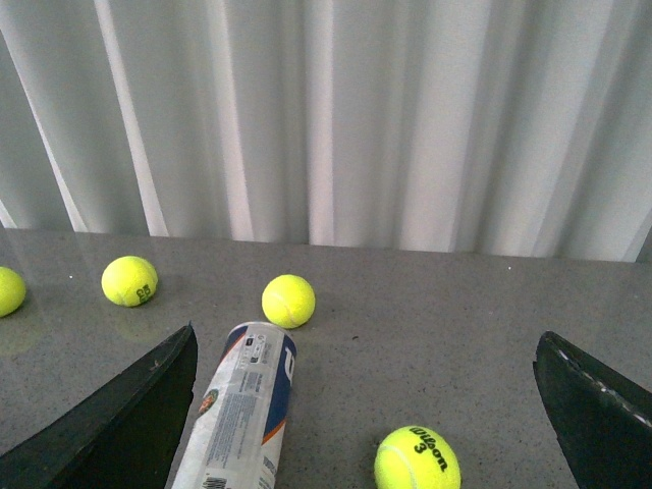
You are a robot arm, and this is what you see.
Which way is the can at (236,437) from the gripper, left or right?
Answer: Left
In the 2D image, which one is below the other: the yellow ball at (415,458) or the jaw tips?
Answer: The yellow ball at (415,458)
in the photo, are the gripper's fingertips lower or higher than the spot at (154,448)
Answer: Higher
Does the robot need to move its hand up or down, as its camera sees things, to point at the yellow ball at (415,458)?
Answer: Down
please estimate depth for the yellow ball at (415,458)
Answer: 0.30 m
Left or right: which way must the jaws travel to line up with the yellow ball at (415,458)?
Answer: Right
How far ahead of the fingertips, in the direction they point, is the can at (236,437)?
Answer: 0.12 m
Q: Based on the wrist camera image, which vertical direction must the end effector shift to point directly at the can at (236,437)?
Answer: Down
